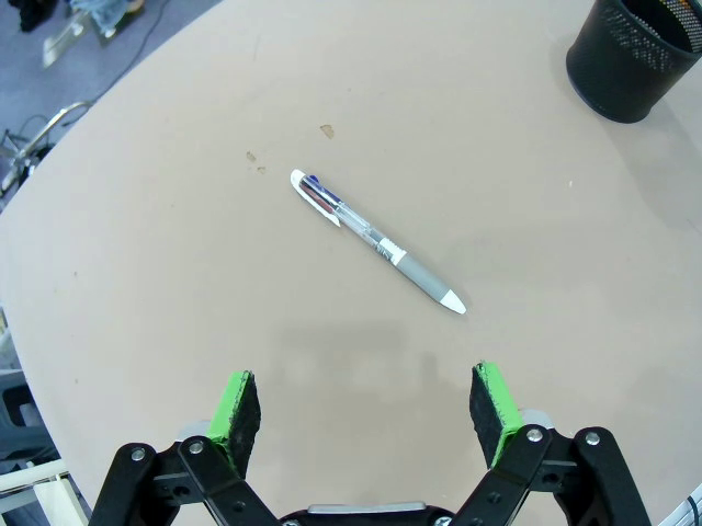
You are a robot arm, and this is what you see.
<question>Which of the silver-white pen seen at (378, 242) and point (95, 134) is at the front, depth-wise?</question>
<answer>The silver-white pen seen at (378, 242), I think.</answer>
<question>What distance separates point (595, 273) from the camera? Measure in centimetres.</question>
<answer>It's roughly 22.8 centimetres from the lens.</answer>
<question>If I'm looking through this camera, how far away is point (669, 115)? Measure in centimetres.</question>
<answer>Maybe 22.8 centimetres.</answer>
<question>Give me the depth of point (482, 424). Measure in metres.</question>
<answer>Its depth is about 0.125 metres.</answer>
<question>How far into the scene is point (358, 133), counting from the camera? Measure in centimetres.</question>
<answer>Depth: 26.1 centimetres.</answer>
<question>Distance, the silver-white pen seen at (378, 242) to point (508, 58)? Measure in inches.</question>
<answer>roughly 6.8 inches</answer>
